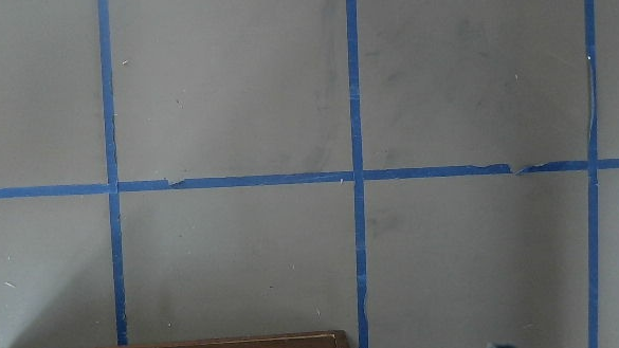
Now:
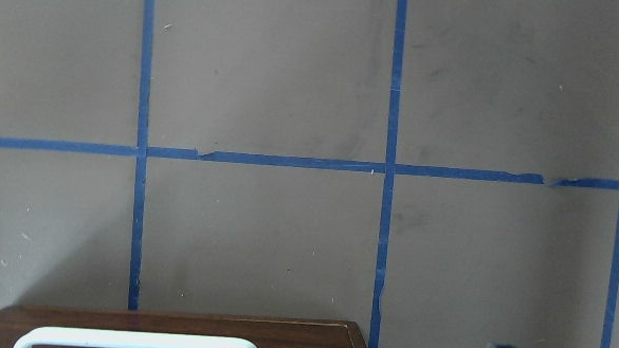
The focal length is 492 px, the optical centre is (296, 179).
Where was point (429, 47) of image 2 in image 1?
[382, 52]
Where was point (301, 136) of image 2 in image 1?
[267, 155]
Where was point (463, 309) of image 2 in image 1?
[448, 305]
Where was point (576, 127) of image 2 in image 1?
[536, 114]
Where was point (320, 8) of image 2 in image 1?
[270, 28]
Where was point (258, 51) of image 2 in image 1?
[216, 76]
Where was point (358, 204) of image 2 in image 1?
[331, 214]
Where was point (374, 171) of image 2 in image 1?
[343, 180]
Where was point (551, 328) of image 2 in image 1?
[537, 314]
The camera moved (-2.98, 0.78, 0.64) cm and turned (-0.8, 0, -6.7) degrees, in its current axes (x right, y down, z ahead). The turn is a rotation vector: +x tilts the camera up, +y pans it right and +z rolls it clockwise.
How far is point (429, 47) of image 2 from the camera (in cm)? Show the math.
In image 1: (382, 52)
Lens distortion: small
With the camera's turn undone = (382, 52) rotated by (0.8, 0, 6.7) degrees = (397, 56)
Disparity in x = 397 − 429 = -32 px
Pixels from centre = 397 − 296 = 101 px
Depth = (focal length × move right − pixels from centre × move ahead) ÷ disparity = (492 × (-2.98) − 101 × 0.64) ÷ (-32) = (-1466.16 − 64.64) ÷ (-32) = -1530.8 ÷ (-32) = 47.8 cm
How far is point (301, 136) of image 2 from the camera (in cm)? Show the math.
In image 1: (267, 155)
Lens distortion: small
With the camera's turn undone = (267, 155) rotated by (0.8, 0, 6.7) degrees = (270, 145)
Disparity in x = 270 − 301 = -31 px
Pixels from centre = 270 − 296 = -26 px
Depth = (focal length × move right − pixels from centre × move ahead) ÷ disparity = (492 × (-2.98) − (-26) × 0.64) ÷ (-31) = (-1466.16 − (-16.64)) ÷ (-31) = -1449.52 ÷ (-31) = 46.8 cm
